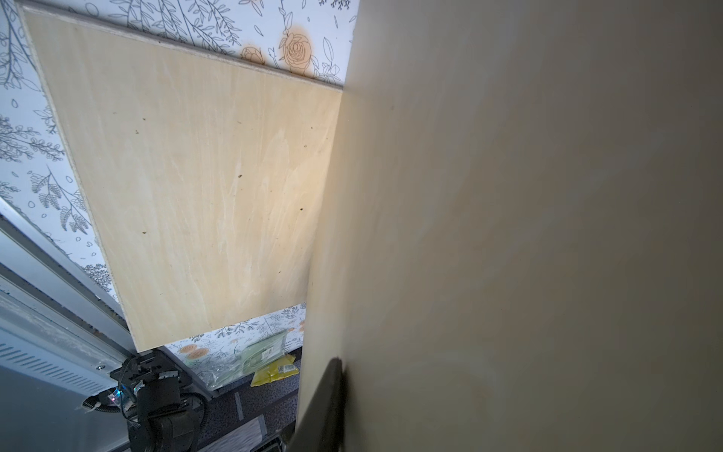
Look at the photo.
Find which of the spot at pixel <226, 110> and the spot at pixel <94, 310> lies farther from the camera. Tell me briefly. The spot at pixel <94, 310> is further away.
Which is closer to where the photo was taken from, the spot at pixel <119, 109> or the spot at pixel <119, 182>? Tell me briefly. It looks like the spot at pixel <119, 109> is nearer.
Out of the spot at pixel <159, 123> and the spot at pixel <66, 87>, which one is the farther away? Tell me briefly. The farther one is the spot at pixel <159, 123>.
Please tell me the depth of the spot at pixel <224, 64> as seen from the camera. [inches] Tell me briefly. I'd say 8.3 in.
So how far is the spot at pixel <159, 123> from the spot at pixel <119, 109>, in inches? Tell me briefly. They're about 1.0 in apart.
